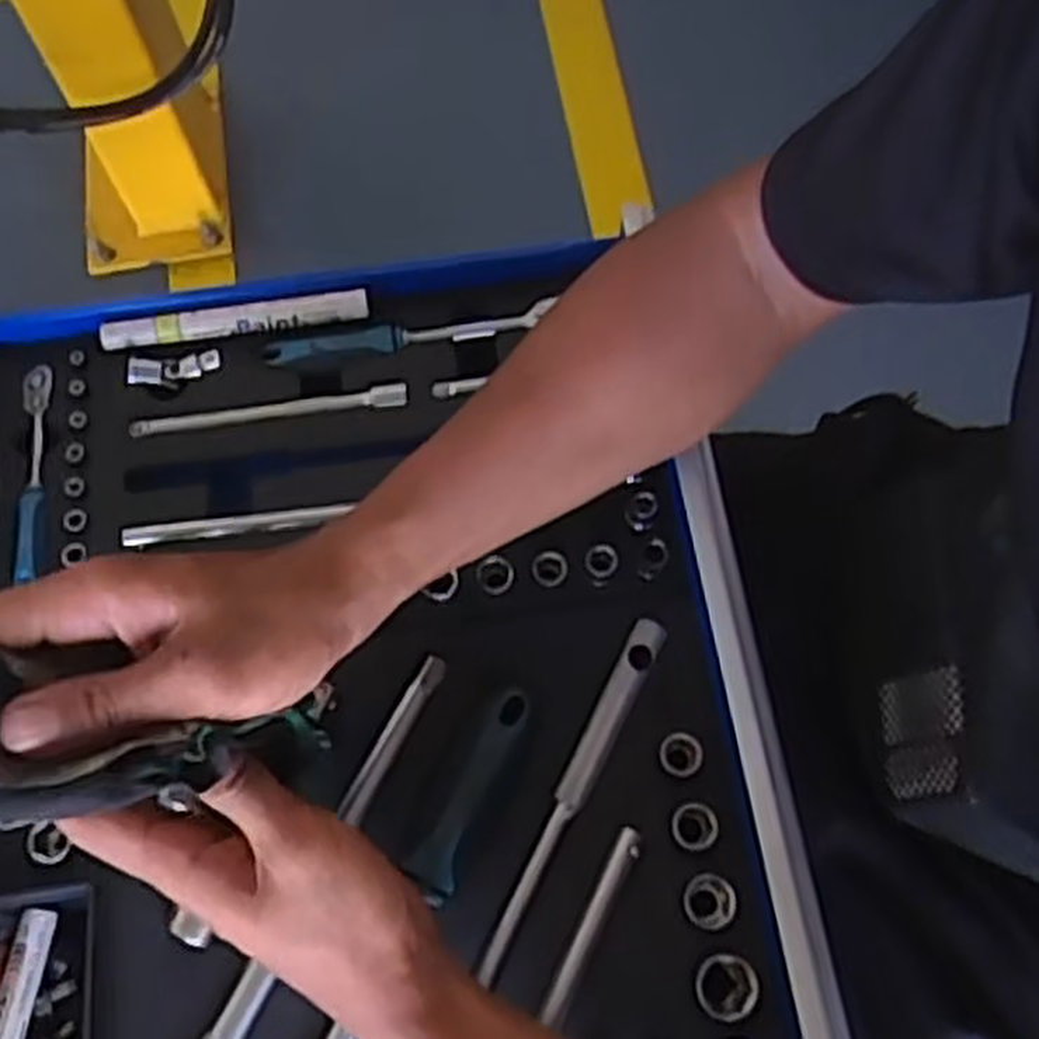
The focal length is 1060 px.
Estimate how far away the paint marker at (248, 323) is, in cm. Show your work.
Edges: (100, 338), (368, 302)
Actual size parallel to the image plane: about 14.6 cm
Size in pixels = sqrt((368 - 100)^2 + (338 - 302)^2) = 270 px
Distance = focal length * actual size / size in pixels = 1060 * 14.6 / 270 = 57.3 cm
